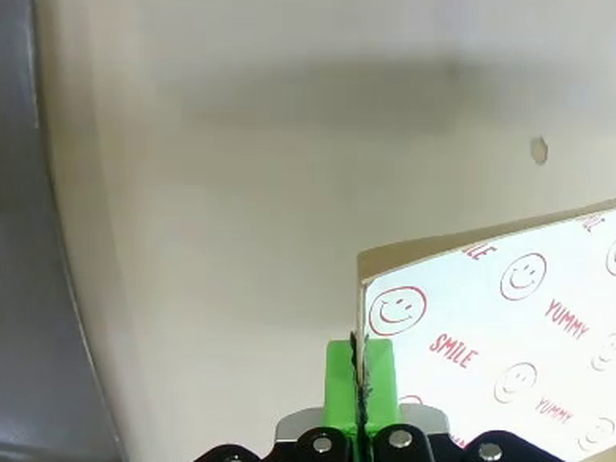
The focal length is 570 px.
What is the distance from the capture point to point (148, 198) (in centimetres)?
30.1

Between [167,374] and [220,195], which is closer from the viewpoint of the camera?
[220,195]

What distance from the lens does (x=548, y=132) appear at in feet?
0.968

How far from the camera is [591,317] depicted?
0.169m

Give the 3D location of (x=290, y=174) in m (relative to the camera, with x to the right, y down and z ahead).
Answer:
(-0.009, -0.029, 0.299)

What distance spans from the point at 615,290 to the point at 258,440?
277 millimetres

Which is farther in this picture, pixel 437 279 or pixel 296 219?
pixel 296 219

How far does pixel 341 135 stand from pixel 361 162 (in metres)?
0.018

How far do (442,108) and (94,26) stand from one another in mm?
184

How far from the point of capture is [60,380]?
344mm

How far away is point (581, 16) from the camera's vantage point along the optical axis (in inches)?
10.54

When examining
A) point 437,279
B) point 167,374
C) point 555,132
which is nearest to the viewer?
point 437,279

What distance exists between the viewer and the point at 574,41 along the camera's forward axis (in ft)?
0.898

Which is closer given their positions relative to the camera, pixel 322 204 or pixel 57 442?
pixel 322 204

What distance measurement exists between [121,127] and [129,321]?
0.119 m

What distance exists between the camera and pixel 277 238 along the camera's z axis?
0.314 meters

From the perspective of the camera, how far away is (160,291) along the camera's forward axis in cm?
32.6

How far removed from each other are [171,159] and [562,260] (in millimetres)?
203

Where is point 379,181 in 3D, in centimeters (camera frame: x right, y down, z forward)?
(3.8, -2.6, 30.2)

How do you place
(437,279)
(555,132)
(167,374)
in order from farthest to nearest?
(167,374), (555,132), (437,279)

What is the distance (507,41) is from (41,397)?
14.27 inches

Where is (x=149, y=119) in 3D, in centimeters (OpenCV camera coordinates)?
(-8.2, -5.6, 28.3)

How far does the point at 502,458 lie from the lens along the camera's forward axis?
0.304 ft
